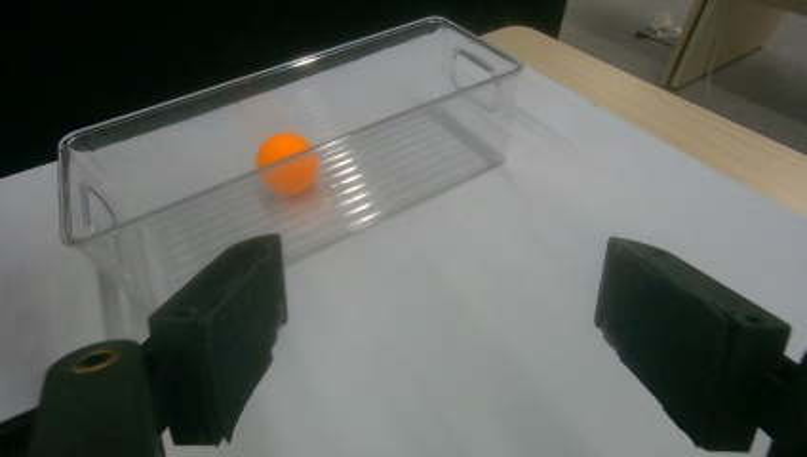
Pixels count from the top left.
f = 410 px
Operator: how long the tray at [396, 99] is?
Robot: 24.9 centimeters
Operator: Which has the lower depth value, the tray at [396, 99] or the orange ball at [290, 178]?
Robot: the orange ball
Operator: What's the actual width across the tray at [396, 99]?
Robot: 12.0 centimeters
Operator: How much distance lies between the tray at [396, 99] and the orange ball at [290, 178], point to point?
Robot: 15.2 centimeters
